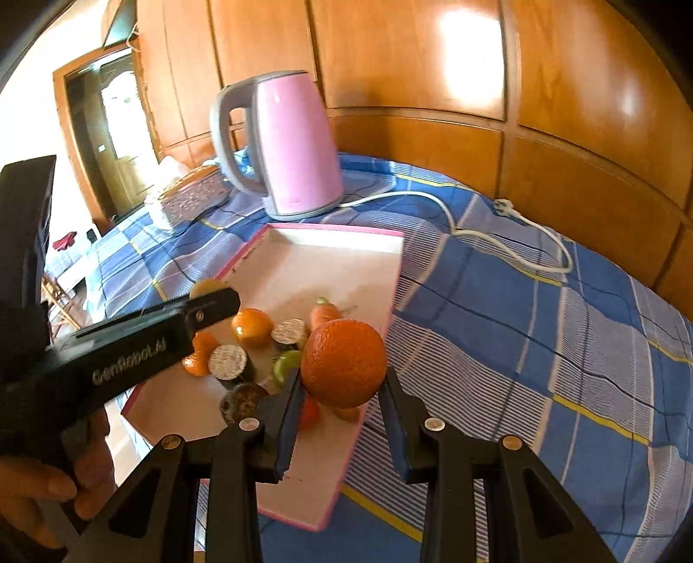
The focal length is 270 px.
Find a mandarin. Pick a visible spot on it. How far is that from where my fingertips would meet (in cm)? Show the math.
Where the fingertips would meet: pixel (342, 375), depth ≈ 12.9 cm
Mandarin: pixel (252, 326), depth ≈ 21.6 cm
Forward = object depth − fingertip depth = 21.6 − 12.9 = 8.7 cm
Right of the fingertips ≈ -7.5 cm
Down from the fingertips ≈ -1.6 cm
Straight-line distance = √(forward² + right² + down²) = √(8.7² + (-7.5)² + (-1.6)²) = 11.6 cm
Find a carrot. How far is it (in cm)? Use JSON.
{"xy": [327, 313], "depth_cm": 21.4}
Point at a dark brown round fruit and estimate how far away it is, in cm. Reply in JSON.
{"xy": [243, 401], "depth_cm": 16.9}
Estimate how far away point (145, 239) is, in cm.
49.2
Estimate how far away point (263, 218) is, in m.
0.430
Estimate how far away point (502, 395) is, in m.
0.178
